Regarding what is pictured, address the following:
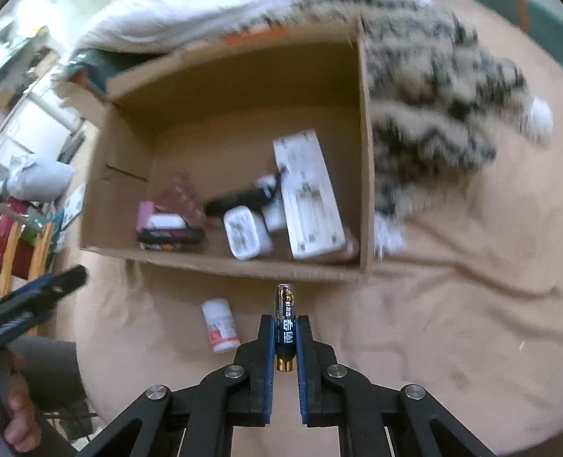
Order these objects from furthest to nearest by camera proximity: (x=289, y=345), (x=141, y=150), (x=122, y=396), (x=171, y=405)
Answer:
1. (x=141, y=150)
2. (x=122, y=396)
3. (x=289, y=345)
4. (x=171, y=405)

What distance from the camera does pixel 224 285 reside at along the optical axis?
0.816 ft

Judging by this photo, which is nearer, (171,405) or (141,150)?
(171,405)

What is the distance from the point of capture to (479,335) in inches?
6.48

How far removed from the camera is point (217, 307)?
22.4cm

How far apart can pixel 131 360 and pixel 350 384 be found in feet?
0.969

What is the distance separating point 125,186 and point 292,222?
9.06 inches

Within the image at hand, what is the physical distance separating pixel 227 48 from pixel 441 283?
0.290 meters

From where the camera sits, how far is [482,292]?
17.8 cm

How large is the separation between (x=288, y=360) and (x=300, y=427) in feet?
0.451

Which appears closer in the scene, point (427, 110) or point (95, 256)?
point (427, 110)

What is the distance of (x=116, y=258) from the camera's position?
11.99 inches

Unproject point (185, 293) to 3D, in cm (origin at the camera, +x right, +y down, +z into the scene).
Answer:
(-10.6, 6.9, 25.6)

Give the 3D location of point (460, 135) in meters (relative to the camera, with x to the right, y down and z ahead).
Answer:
(0.166, -0.094, 0.181)

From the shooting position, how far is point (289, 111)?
0.894 ft

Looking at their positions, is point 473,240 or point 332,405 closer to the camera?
point 332,405

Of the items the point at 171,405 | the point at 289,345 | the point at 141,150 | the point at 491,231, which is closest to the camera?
the point at 171,405

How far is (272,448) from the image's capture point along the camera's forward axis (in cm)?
17.0

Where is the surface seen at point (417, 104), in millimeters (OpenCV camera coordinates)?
(142, -138, 217)

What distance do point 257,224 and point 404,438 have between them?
0.200 metres

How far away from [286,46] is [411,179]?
174mm

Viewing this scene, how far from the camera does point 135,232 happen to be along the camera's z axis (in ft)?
0.986

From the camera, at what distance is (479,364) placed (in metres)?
0.154
